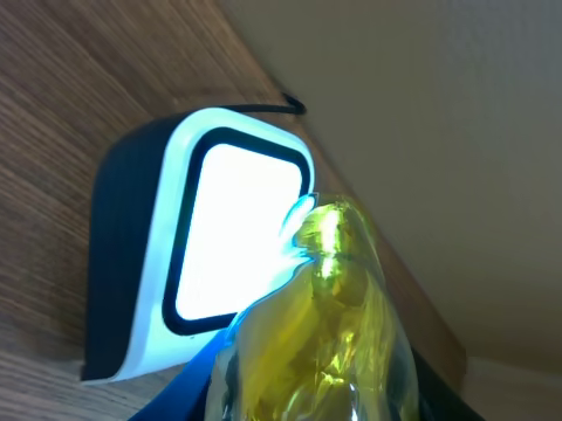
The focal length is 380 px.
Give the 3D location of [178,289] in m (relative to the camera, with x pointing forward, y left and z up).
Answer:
(0.149, 0.039, -0.030)

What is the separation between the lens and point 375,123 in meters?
0.30

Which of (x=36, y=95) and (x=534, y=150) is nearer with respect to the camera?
(x=36, y=95)

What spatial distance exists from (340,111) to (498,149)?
125mm

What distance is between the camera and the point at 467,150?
28.8cm

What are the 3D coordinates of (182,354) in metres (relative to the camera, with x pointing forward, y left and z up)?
(0.157, 0.040, -0.059)

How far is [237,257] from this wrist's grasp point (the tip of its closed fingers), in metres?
0.08

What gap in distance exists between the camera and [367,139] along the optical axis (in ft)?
1.06

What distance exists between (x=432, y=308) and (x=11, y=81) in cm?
57.3

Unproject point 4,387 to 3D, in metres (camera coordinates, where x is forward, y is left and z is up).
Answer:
(0.169, 0.117, -0.075)

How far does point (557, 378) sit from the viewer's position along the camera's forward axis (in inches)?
24.71

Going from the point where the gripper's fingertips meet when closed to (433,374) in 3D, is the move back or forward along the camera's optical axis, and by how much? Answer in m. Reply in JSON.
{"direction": "back", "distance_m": 0.027}

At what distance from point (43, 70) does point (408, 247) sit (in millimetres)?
391

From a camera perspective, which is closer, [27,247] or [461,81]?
[27,247]

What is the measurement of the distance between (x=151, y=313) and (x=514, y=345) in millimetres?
649

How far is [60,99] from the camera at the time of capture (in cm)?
18.8

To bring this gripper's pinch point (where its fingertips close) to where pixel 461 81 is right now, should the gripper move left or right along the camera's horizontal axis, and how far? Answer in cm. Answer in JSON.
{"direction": "right", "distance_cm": 11.3}

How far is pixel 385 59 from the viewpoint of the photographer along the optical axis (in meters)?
0.25

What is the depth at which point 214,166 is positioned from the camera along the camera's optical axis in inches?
5.81

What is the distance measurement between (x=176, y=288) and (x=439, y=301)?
0.50 m

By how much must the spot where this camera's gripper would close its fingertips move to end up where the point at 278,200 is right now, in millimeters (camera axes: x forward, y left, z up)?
(84, 8, 39)

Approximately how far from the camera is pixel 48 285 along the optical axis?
0.598 feet

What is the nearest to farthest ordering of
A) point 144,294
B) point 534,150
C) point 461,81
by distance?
1. point 144,294
2. point 461,81
3. point 534,150

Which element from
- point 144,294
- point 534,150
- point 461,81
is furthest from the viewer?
point 534,150

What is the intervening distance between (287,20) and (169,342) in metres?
0.21

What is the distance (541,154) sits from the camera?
0.873 feet

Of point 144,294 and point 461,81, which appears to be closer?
point 144,294
